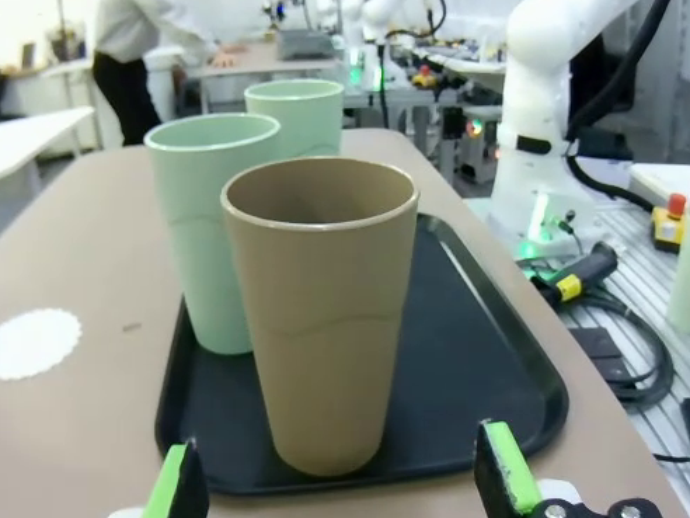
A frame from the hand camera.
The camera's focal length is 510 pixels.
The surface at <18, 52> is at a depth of 3.41 metres.
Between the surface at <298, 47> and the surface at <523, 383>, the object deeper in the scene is the surface at <298, 47>.
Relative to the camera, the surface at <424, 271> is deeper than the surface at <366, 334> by 0.25 metres.
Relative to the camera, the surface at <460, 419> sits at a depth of 0.31 metres.
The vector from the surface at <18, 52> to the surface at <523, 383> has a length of 4.56 metres.
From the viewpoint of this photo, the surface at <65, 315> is 0.41 metres away.
